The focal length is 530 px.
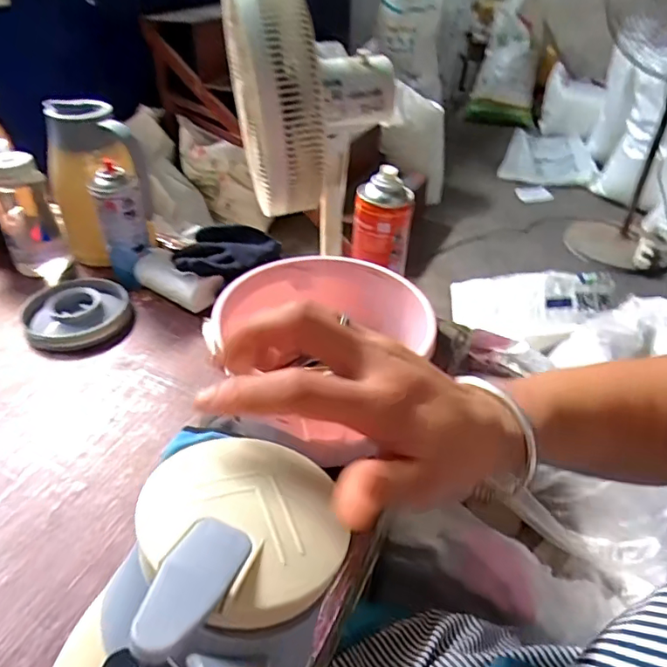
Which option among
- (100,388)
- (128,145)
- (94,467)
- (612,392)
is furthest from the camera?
(128,145)

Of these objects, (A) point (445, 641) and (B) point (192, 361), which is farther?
(B) point (192, 361)

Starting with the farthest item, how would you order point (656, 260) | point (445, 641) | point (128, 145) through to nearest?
point (656, 260) > point (128, 145) > point (445, 641)

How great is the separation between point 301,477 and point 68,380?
0.52 meters

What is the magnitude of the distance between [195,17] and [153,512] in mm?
1902

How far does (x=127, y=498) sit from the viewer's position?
0.51m

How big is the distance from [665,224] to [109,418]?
95.75 inches

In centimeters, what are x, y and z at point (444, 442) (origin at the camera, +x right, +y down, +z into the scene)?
(5.2, 5.1, 25.1)

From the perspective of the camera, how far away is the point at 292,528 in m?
0.21

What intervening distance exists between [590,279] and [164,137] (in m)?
1.66

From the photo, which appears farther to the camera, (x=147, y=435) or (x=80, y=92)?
(x=80, y=92)

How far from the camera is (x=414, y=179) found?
2.40 metres

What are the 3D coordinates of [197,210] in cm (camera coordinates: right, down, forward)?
(-56.9, -51.4, 223.4)

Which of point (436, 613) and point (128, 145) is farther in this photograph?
point (128, 145)

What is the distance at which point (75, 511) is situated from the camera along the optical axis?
51.3cm

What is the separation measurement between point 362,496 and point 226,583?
0.06 metres

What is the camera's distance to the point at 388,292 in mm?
611

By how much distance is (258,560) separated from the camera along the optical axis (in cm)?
19.9

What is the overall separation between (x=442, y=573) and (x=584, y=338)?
2.057ft

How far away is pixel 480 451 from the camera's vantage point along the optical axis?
26.5 centimetres

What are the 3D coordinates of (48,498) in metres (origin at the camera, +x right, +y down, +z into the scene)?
(-0.281, 0.163, 0.524)

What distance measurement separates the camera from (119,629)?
0.22 metres

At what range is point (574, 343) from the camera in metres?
1.02
